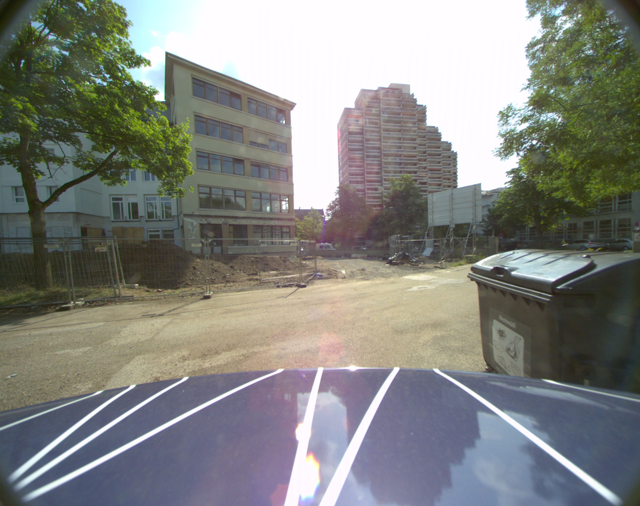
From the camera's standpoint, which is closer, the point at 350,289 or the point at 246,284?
the point at 350,289

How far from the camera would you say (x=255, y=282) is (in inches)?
444

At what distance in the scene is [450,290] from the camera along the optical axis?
8719mm

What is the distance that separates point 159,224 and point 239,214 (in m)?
10.6

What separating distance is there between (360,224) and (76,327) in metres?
35.2

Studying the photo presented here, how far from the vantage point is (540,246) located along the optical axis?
129 feet

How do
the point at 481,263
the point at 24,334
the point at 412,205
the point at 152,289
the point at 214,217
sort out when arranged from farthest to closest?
the point at 412,205, the point at 214,217, the point at 481,263, the point at 152,289, the point at 24,334

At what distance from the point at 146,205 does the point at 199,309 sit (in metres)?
28.9

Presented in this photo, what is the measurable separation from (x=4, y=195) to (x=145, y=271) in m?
28.2

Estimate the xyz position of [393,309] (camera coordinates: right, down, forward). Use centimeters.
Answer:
(197, 147, 610)

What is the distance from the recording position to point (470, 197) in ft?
68.1

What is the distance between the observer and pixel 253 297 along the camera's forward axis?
811 cm

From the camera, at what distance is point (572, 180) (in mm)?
7296

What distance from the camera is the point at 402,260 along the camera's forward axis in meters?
17.5

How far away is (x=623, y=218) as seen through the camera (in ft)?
102

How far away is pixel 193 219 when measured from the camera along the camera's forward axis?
23864 mm

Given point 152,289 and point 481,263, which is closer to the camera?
point 152,289

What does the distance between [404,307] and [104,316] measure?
26.8ft

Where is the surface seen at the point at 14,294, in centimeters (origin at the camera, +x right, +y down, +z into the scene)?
(-981, 123, 719)

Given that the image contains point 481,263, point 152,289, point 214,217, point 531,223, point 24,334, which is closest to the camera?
point 24,334

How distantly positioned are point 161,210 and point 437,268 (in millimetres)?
31397

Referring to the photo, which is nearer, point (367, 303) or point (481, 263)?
point (367, 303)

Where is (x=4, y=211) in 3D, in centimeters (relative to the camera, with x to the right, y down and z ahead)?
(-3197, -446, 2270)
